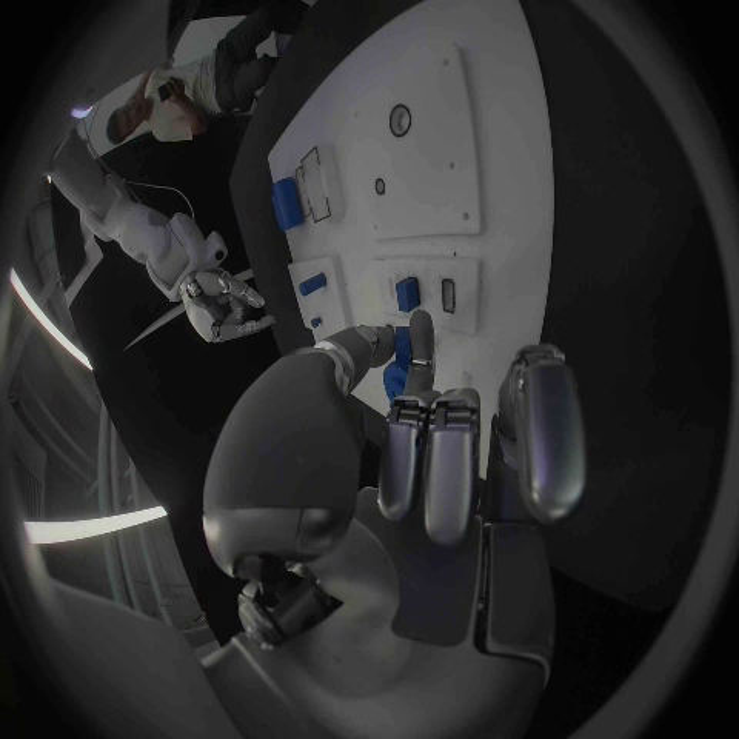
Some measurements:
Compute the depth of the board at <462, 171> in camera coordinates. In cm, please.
11.1 cm
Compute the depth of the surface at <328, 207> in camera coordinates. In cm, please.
20.2 cm
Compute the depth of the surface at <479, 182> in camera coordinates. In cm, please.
11.0 cm
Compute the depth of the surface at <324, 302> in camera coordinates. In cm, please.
30.7 cm
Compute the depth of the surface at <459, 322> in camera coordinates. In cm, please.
16.8 cm
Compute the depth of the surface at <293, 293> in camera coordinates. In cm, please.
42.4 cm
